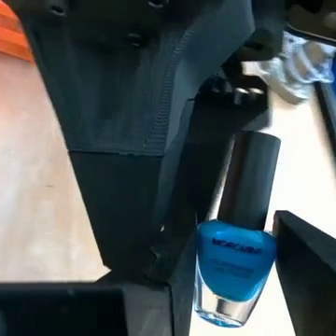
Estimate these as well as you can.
the surface at (147, 21) distance from viewpoint: 65 millimetres.
the blue nail polish bottle @ (232, 269) → the surface at (305, 78) length: 417 millimetres.
the surface at (152, 224) camera distance: 78 millimetres.
the blue nail polish bottle @ (232, 269) distance from lens: 88 millimetres.
the surface at (46, 217) depth estimate: 205 millimetres.
the surface at (138, 126) depth value: 72 millimetres.
camera depth of the surface at (219, 219): 94 millimetres.
